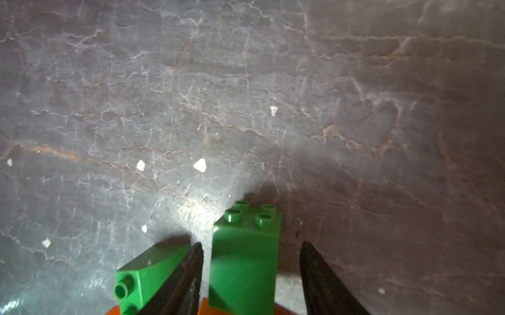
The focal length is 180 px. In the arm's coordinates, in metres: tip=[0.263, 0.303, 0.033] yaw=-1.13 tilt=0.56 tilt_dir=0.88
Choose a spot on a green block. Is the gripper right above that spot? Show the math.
Green block: at (248, 227)
Spot straight below the gripper: (247, 254)
Gap right in the image ≈ 0.003 m
Gap up in the image ≈ 0.016 m
Image right, in the arm's axes = (cos(yaw), sin(yaw)) = (cos(-1.13), sin(-1.13)) = (0.427, -0.904)
Image up, in the arm's axes = (-sin(yaw), cos(yaw)) = (0.904, 0.427)
Move = gap right * image right + gap up * image up = 0.003 * (0.427, -0.904) + 0.016 * (0.904, 0.427) = (0.016, 0.004) m
Goal = tip + move = (0.263, 0.303) + (0.016, 0.004) = (0.279, 0.307) m
Length of the move = sqrt(0.016^2 + 0.004^2) = 0.016 m
Lined up (within 0.02 m)? 0.016 < 0.02, so yes
